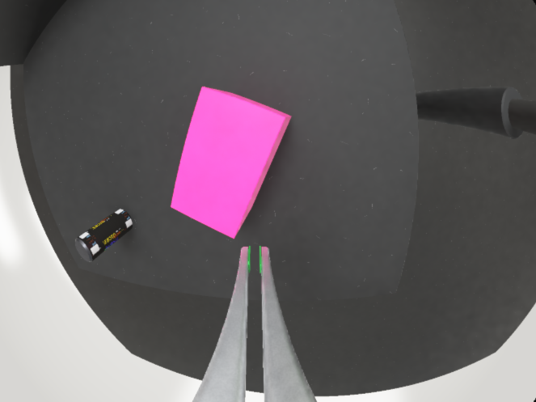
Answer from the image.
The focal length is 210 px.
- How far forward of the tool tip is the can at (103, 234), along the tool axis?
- 15 cm
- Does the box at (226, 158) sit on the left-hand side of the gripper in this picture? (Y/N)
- Y
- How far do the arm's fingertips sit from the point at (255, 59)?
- 25 cm
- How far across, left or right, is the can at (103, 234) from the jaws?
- 29 cm left
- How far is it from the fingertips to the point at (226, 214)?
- 12 cm
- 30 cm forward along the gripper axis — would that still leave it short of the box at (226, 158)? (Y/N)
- N
